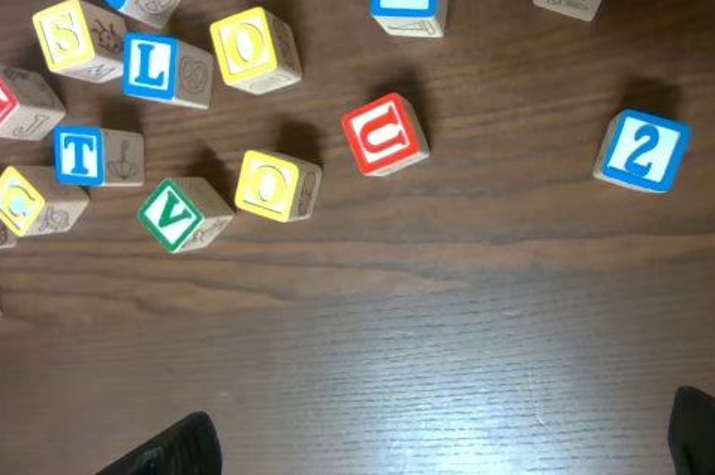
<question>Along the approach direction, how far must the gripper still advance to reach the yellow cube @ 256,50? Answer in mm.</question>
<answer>roughly 181 millimeters</answer>
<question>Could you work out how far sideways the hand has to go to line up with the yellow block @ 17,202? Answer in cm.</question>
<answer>left: 23.2 centimeters</answer>
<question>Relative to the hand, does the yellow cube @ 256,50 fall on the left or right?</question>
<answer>left</answer>
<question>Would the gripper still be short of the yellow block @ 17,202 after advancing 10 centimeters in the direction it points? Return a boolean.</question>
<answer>true</answer>
